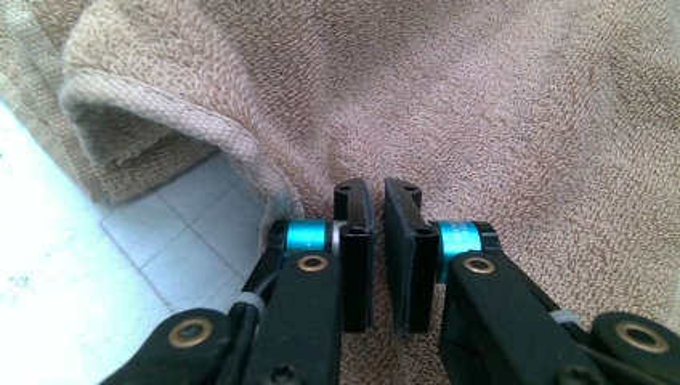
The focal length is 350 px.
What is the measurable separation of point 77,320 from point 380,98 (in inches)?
4.75

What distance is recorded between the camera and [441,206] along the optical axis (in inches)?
4.18

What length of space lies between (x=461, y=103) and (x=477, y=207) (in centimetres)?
4.7

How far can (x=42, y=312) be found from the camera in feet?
0.34

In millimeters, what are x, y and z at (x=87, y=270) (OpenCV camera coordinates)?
(-79, 25, 109)

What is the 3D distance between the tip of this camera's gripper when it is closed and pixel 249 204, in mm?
41

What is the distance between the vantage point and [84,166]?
0.12 meters

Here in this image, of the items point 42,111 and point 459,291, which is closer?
point 459,291

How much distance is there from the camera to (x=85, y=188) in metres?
0.12

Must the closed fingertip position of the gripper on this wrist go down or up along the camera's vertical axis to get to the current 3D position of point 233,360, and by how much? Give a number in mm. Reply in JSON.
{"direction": "down", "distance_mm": 20}

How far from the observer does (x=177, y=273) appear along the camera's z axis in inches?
4.24

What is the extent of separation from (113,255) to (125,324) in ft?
0.07

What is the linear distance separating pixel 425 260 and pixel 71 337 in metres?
0.10

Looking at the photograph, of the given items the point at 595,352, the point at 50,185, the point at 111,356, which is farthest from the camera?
the point at 50,185

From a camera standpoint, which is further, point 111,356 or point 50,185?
point 50,185

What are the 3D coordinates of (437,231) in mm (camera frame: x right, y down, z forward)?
(22, 9, 76)

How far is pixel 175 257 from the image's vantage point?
110 millimetres

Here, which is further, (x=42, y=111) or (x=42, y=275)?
(x=42, y=111)

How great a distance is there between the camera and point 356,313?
3.11 inches

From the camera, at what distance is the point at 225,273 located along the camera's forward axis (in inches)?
4.22

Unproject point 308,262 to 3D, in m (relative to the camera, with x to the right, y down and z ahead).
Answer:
(-0.006, 0.014, 0.071)

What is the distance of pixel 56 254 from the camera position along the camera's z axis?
11.1 cm

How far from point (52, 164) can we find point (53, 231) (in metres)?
0.03

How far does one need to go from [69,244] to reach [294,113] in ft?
0.28

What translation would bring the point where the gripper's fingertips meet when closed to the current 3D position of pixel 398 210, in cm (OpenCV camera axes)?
(0.4, -0.2, -2.7)

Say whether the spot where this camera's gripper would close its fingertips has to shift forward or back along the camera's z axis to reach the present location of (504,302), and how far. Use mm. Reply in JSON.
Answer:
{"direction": "back", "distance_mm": 54}

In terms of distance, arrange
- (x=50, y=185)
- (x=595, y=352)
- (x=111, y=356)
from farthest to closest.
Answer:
(x=50, y=185), (x=111, y=356), (x=595, y=352)
